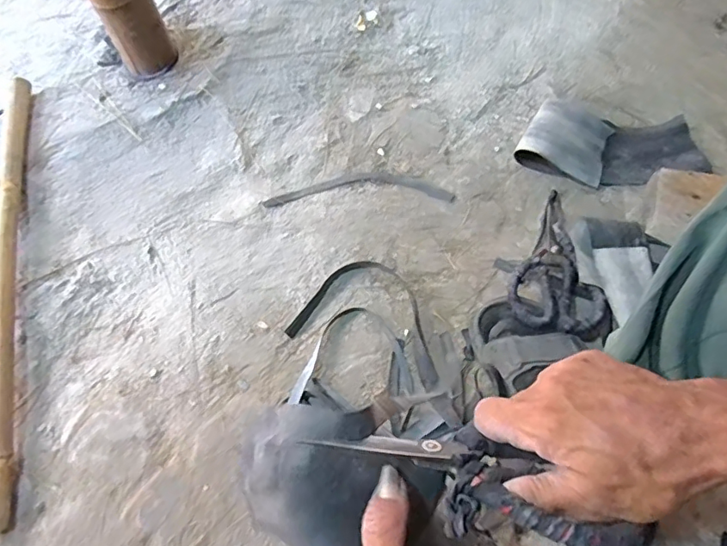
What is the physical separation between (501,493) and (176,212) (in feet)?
2.107

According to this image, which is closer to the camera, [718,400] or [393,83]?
[718,400]

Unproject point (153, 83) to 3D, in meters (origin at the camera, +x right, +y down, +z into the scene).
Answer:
(-0.338, -0.306, 0.867)

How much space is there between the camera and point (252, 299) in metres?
0.722

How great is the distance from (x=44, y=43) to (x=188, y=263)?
102.7 cm

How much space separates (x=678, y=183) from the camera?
676mm

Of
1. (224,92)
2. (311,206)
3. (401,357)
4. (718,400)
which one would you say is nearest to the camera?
(718,400)

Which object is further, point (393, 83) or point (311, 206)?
point (393, 83)

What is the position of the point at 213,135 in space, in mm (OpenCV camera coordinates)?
(-233, -214, 838)

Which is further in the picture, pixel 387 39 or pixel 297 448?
pixel 387 39

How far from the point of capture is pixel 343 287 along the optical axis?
72.1 cm

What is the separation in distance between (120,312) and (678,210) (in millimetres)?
740

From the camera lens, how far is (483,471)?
1.013 ft

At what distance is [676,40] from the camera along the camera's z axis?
840 millimetres

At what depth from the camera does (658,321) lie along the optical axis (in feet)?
1.386

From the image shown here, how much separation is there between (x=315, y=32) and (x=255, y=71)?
0.415 feet

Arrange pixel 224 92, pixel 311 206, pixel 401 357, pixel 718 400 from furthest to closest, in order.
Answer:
pixel 224 92
pixel 311 206
pixel 401 357
pixel 718 400

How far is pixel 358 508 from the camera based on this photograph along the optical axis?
326 millimetres

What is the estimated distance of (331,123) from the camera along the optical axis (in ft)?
2.752

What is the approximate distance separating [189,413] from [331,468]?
39.5cm

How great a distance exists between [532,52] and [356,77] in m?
0.284

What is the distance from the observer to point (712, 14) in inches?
33.19

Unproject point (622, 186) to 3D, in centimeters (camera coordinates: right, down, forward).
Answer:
(35.8, -11.9, 74.3)
